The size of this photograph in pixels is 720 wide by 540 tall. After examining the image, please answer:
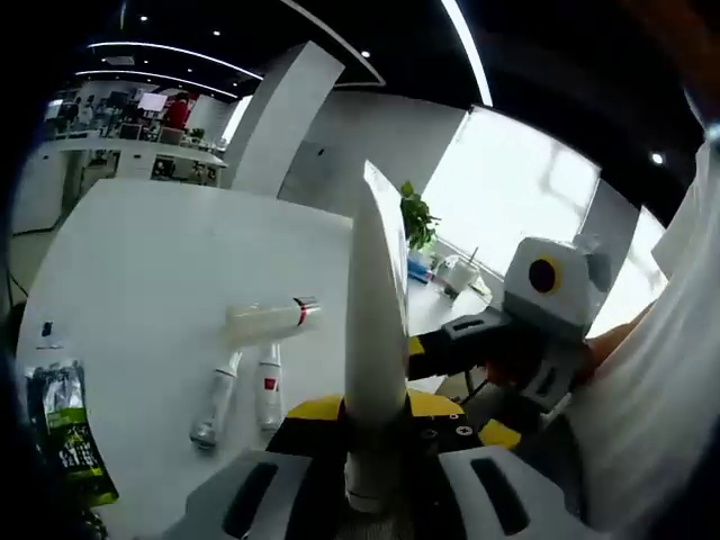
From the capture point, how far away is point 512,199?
2.07 metres

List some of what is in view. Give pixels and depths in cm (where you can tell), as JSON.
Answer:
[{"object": "potted plant", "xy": [419, 219], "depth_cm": 115.5}, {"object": "white table", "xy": [135, 259]}, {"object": "green packet", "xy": [68, 444]}, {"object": "red band", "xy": [303, 312]}, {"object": "tall white skincare tube", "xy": [374, 326], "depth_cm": 9.1}]

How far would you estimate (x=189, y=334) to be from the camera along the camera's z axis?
227 mm

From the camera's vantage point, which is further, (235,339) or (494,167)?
(494,167)

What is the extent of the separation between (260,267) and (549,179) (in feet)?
8.98

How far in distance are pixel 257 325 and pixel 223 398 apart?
13.9cm

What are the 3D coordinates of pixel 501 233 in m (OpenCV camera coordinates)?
(1.353, -0.533, 2.172)

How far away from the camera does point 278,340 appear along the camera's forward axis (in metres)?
0.31

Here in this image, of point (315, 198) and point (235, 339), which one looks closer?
point (235, 339)

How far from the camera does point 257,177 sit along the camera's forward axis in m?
2.38

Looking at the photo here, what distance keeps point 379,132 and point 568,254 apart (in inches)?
126.67

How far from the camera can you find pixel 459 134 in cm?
226.4

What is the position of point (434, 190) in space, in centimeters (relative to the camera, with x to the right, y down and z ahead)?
(73.0, -107.6, 250.8)

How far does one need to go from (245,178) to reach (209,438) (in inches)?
112.31

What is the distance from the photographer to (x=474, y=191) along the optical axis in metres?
2.28

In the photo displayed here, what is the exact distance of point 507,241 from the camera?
2140 millimetres

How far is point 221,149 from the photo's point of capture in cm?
346.7

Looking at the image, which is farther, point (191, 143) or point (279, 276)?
point (191, 143)
